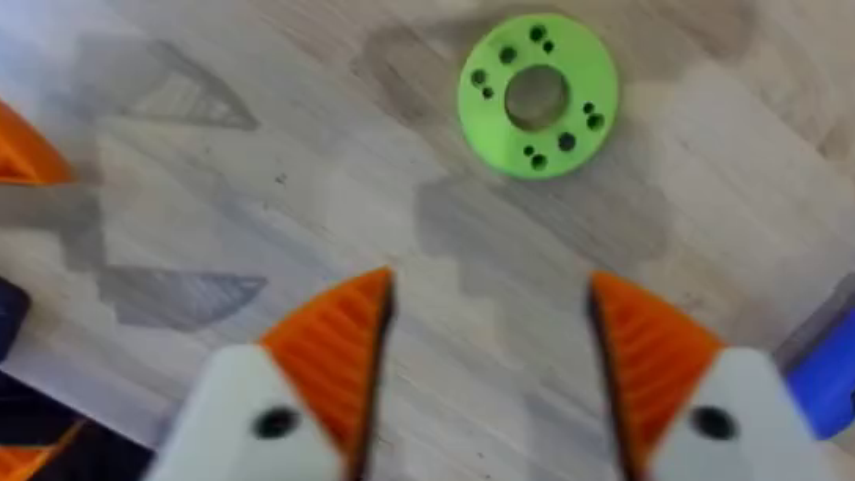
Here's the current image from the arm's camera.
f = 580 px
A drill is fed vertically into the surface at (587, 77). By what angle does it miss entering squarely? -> 2 deg
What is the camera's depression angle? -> 71 deg
